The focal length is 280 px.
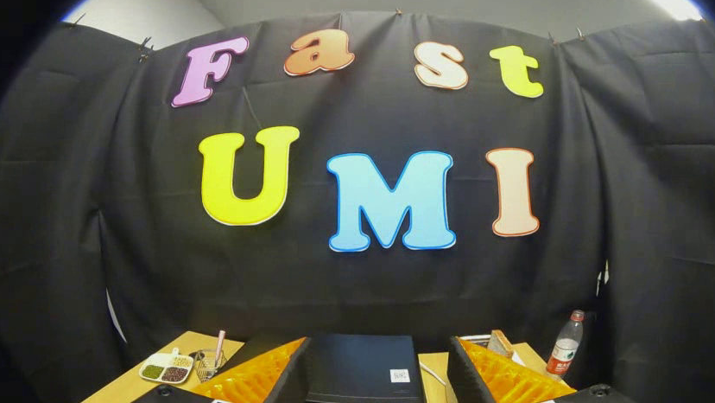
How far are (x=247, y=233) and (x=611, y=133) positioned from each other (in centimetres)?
124.7

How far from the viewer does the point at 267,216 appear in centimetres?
75.8

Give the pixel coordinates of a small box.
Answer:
[501,342]

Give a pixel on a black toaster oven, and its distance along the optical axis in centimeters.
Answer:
(363,392), 30.1 centimeters

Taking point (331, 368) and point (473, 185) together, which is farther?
point (473, 185)

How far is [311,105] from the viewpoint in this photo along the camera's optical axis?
0.787 meters

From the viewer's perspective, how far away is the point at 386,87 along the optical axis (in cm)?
78.7

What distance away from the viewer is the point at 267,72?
0.799m

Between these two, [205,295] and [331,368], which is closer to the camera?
[331,368]

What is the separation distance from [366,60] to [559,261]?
3.218 ft

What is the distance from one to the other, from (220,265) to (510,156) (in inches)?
38.18

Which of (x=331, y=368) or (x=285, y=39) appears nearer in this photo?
(x=331, y=368)

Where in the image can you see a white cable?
[436, 380]

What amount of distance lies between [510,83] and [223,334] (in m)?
1.227

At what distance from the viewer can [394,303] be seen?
2.414 feet

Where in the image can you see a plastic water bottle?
(566, 346)

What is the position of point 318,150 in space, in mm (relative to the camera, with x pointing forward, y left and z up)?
(776, 113, 165)

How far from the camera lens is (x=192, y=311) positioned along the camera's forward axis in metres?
0.741

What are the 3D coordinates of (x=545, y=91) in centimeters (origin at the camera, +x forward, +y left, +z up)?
(76.9, -66.2, 49.2)

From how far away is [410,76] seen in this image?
78.9cm

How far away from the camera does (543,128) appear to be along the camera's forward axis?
2.502 feet
